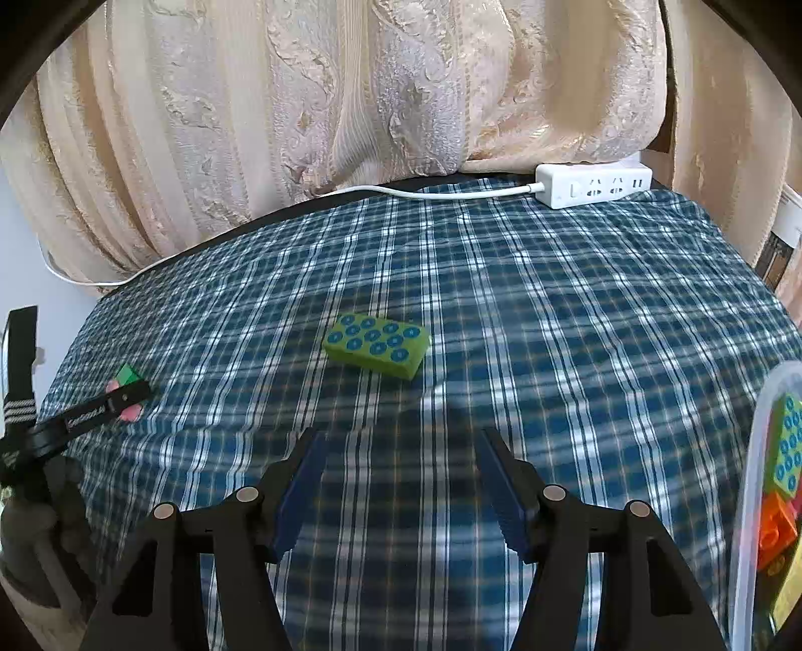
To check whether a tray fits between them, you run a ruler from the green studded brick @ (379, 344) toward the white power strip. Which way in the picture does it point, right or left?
Right.
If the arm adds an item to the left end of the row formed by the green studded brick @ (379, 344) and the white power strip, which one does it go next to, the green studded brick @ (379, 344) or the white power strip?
The green studded brick.
